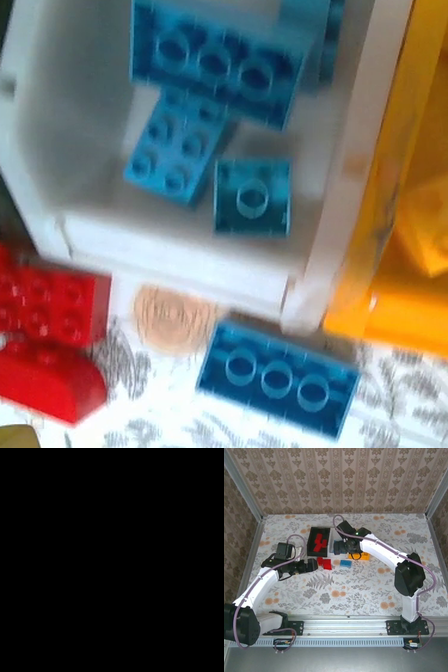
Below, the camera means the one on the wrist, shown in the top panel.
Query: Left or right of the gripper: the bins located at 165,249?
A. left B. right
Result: A.
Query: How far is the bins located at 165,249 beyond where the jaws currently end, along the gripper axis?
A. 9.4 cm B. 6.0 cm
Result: A.
